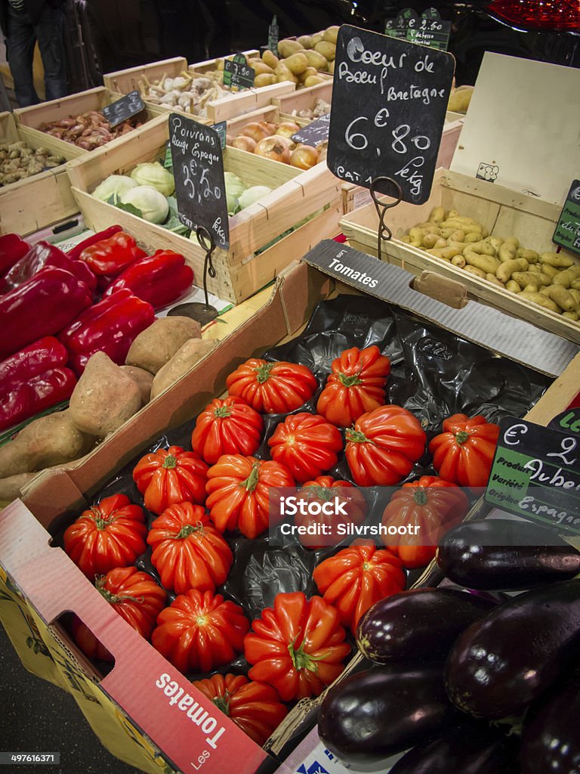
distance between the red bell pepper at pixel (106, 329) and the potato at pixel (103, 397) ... 18.7 centimetres
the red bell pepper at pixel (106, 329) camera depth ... 110.6 centimetres
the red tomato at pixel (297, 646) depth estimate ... 71.6 centimetres
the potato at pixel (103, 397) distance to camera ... 94.9 centimetres
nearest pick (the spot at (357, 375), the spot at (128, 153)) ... the spot at (357, 375)
